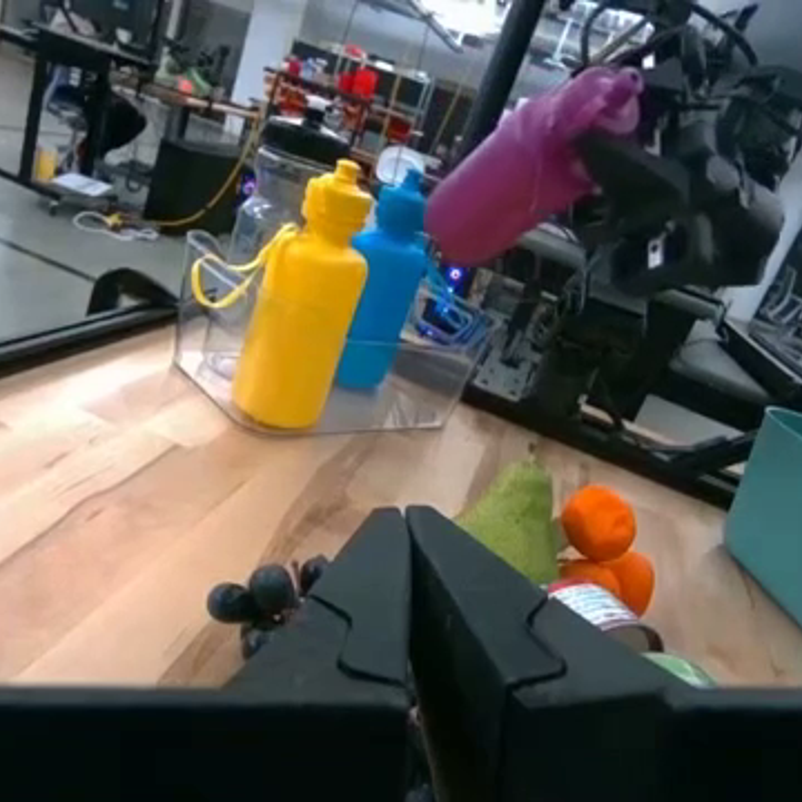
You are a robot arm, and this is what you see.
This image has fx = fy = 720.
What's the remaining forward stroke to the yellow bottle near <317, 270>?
38.3 centimetres.
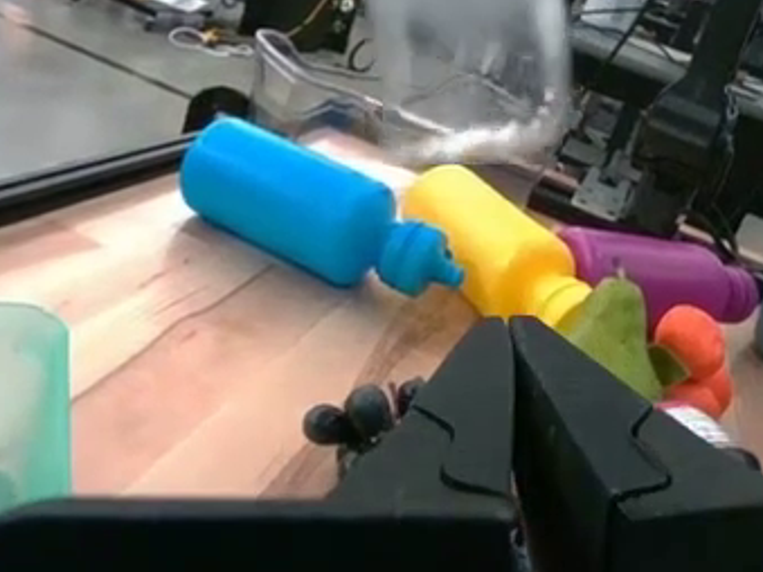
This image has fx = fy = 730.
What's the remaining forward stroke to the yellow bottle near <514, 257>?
33.4 centimetres.
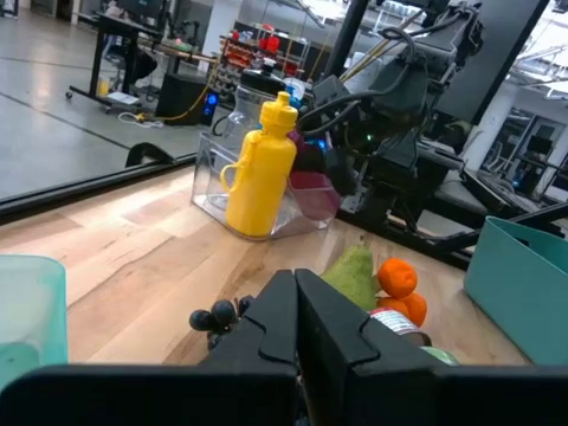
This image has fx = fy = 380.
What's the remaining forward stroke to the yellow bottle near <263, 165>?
38.9 centimetres.
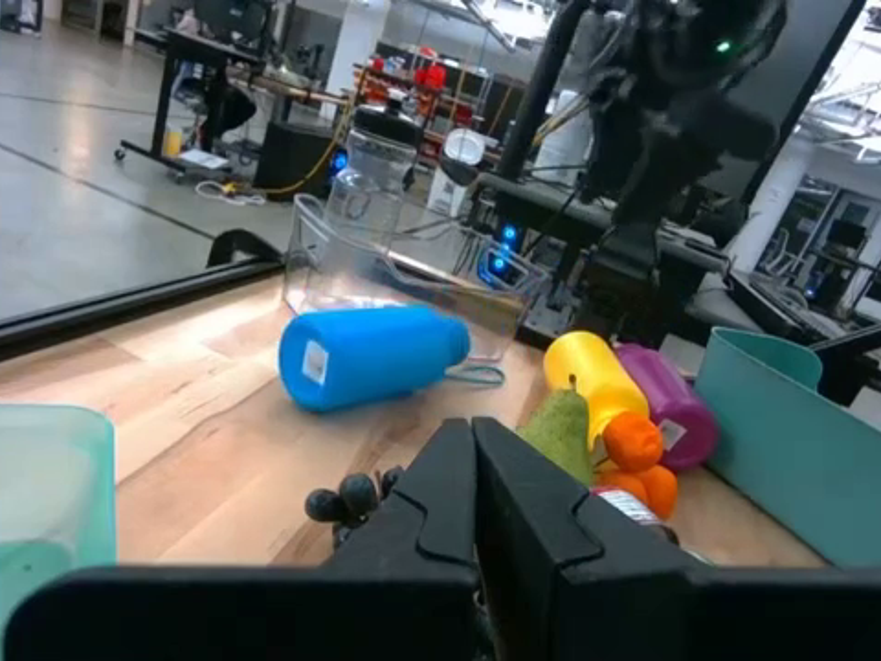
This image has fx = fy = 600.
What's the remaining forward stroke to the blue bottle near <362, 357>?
31.4 centimetres.
